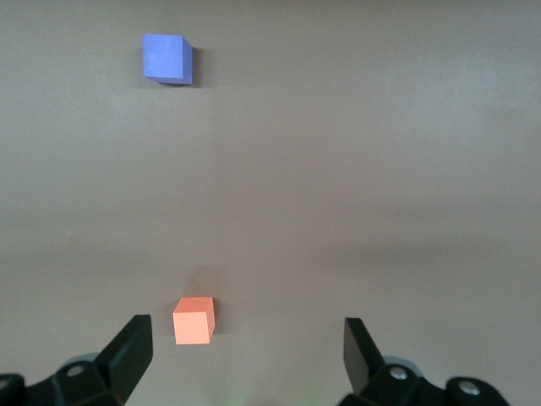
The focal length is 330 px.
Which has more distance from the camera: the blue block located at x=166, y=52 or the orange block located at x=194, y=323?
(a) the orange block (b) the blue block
(a) the orange block
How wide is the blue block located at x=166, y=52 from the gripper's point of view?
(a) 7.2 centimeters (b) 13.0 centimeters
(a) 7.2 centimeters
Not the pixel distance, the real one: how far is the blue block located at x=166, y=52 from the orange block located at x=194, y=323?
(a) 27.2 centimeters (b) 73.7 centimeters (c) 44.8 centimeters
(c) 44.8 centimeters
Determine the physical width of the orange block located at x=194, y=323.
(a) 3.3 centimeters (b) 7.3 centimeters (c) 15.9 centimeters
(b) 7.3 centimeters
